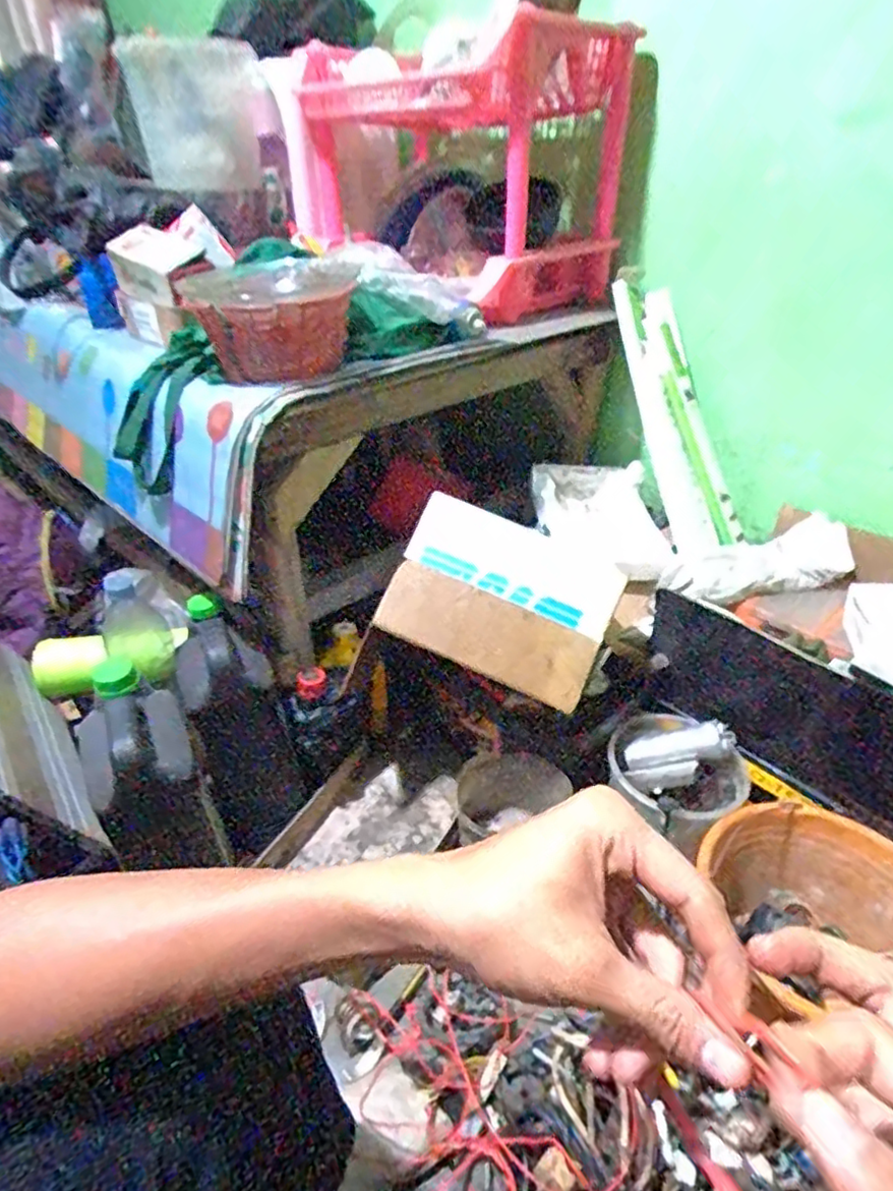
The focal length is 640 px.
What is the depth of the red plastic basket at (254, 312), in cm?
79.4
